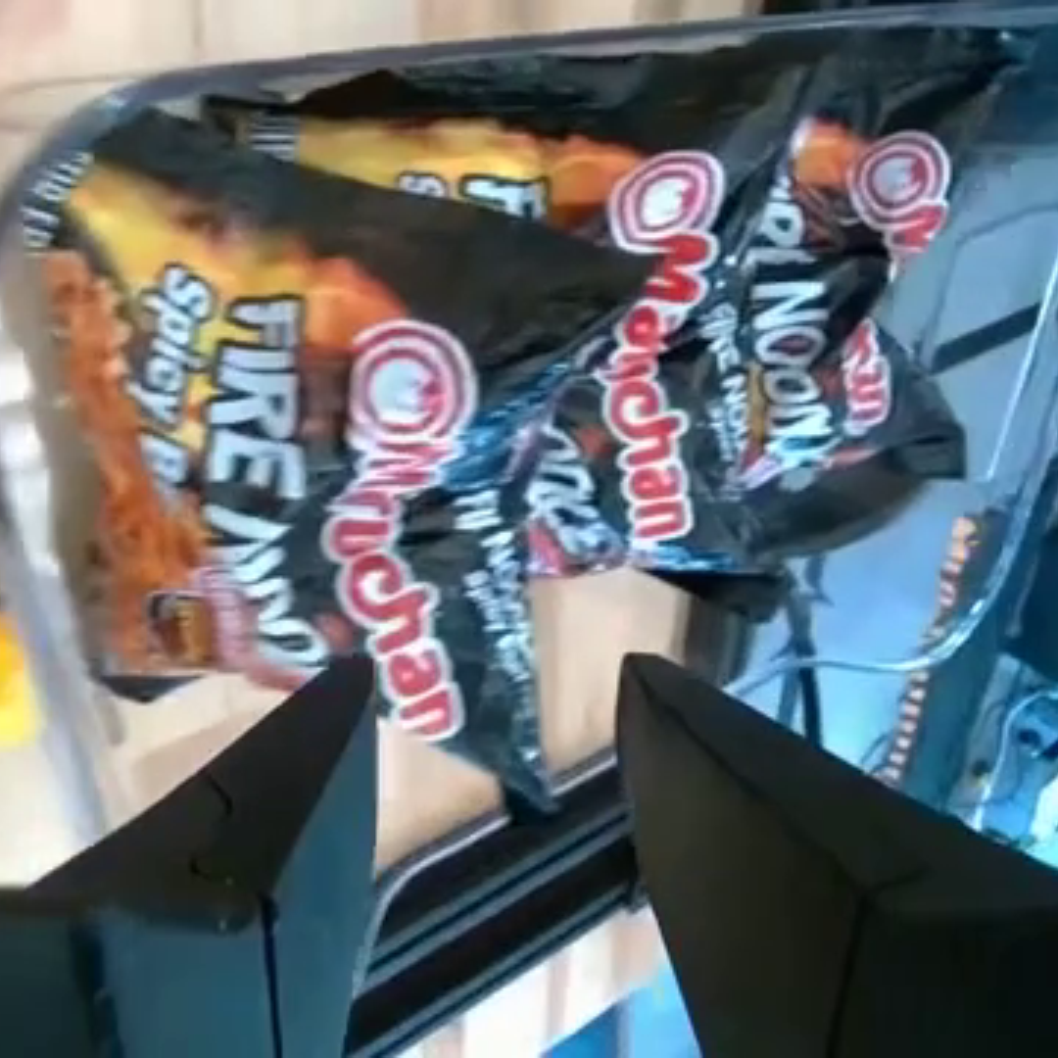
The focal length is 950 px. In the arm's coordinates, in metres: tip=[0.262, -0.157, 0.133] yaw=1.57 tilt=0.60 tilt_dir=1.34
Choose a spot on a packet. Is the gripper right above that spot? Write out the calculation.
Packet: at (324, 348)
Where the gripper would land: (257, 474)
Offset right in the picture ≈ 0.012 m
Offset up in the picture ≈ 0.020 m
Picture right, in the arm's axes = (cos(yaw), sin(yaw)) = (cos(1.57), sin(1.57)) = (0.001, 1.000)
Picture up, in the arm's axes = (-sin(yaw), cos(yaw)) = (-1.000, 0.001)
Move = offset right · picture right + offset up · picture up = 0.012 · (0.001, 1.000) + 0.020 · (-1.000, 0.001) = (-0.020, 0.012) m
Goal = tip + move = (0.262, -0.157) + (-0.020, 0.012) = (0.242, -0.145) m
Length of the move = √((-0.020)² + 0.012²) = 0.023 m
Lined up (within 0.02 m)? 0.023 ≥ 0.02, so no
